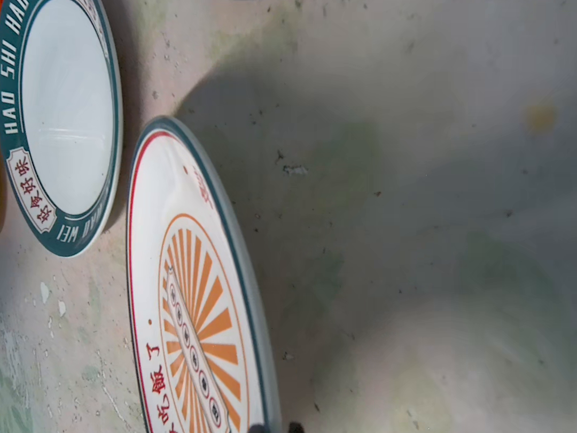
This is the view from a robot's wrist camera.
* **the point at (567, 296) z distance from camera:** 10.4 cm
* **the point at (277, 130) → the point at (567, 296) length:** 11.1 cm
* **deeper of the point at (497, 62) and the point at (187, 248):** the point at (187, 248)
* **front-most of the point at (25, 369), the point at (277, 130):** the point at (277, 130)
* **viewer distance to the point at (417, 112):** 12.2 cm
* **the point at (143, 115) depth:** 20.4 cm
